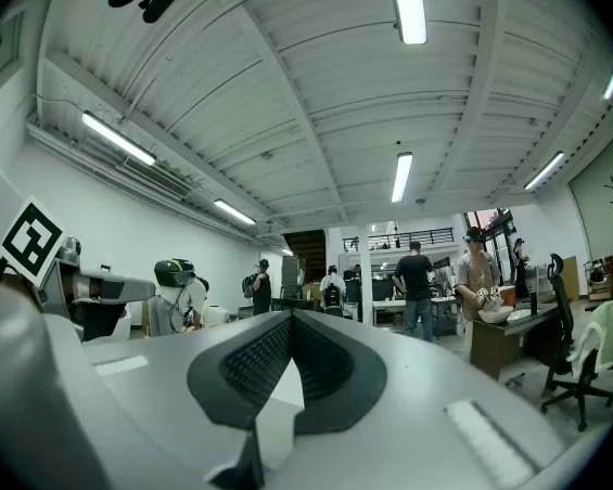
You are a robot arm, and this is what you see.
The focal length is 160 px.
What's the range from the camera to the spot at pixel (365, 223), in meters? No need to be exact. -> 3.73 m
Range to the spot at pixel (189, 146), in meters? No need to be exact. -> 1.70 m
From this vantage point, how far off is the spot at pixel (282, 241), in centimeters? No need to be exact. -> 535 cm
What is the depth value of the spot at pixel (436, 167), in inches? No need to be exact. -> 82 in
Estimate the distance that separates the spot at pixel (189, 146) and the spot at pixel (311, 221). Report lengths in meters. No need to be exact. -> 3.10 m
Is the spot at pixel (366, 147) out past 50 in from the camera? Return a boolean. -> True
